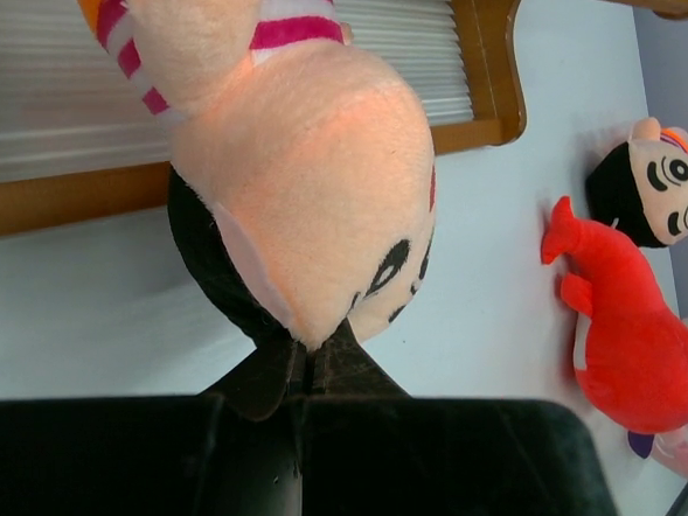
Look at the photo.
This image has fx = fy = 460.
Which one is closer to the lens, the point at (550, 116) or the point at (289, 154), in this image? point at (289, 154)
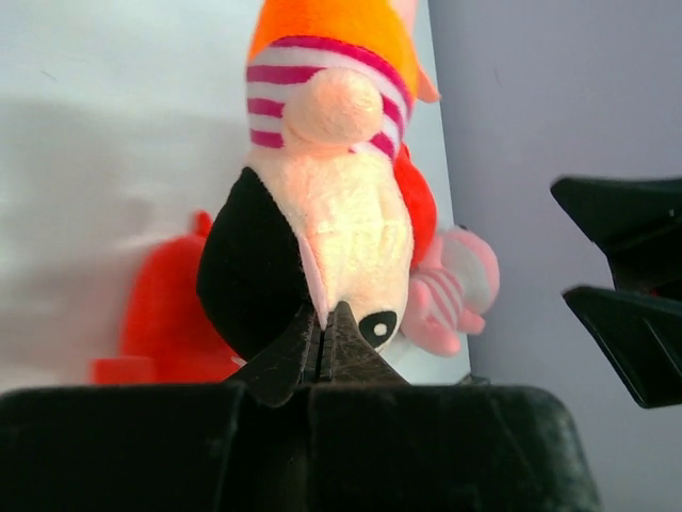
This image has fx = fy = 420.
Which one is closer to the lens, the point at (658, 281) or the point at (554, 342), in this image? point at (658, 281)
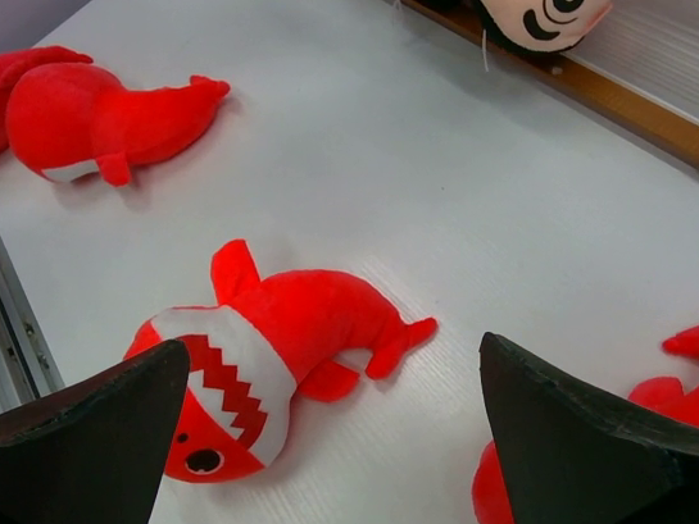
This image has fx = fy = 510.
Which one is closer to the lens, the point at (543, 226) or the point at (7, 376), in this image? point at (543, 226)
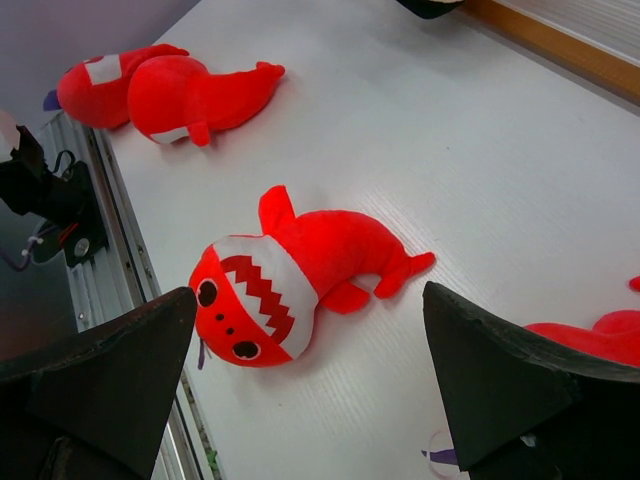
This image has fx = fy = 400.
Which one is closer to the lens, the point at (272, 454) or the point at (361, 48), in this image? point at (272, 454)
